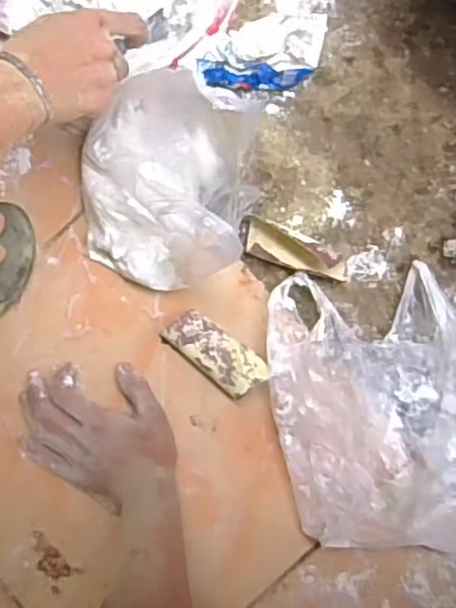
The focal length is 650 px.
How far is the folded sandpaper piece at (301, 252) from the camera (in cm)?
62.5
